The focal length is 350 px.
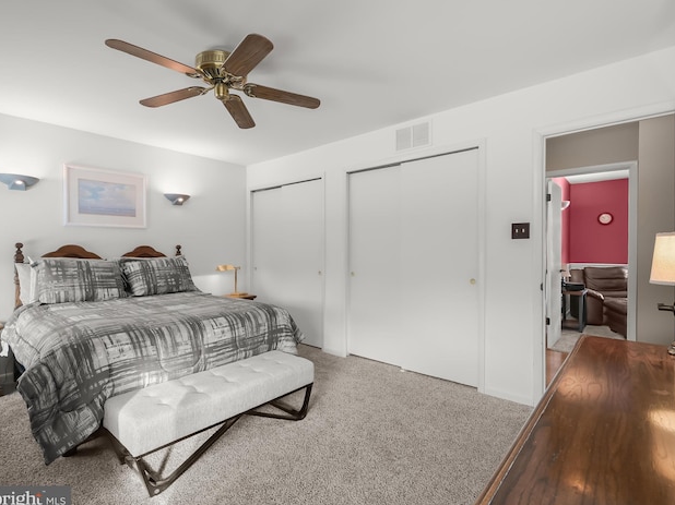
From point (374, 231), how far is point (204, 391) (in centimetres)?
233

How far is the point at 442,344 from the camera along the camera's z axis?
3150mm

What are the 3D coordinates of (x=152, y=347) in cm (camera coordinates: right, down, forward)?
(-112, 58, 210)

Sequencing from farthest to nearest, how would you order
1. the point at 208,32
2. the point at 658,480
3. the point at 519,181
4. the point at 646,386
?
the point at 519,181, the point at 208,32, the point at 646,386, the point at 658,480

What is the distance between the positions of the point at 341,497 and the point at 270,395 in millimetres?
728

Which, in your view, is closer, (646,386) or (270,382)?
(646,386)

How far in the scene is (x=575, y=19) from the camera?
6.11 ft

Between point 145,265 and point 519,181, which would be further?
point 145,265

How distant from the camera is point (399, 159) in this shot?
11.1 ft

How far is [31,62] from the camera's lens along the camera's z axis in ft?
7.36

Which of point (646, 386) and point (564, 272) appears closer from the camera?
point (646, 386)

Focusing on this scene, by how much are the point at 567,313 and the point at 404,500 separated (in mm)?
4921

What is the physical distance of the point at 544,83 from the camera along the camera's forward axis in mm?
2568

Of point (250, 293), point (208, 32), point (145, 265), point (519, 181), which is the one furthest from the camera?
point (250, 293)

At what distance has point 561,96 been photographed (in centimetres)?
250

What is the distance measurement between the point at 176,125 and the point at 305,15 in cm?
213

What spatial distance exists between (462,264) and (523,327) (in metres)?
0.68

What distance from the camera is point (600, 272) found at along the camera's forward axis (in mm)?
5240

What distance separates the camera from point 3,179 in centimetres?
303

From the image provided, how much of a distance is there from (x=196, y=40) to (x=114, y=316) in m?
1.89

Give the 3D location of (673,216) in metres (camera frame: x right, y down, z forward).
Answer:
(2.95, -0.32, 3.07)

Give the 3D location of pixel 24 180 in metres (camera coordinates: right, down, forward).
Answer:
(-2.83, -0.65, 3.12)

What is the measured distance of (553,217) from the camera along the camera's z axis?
4.07m
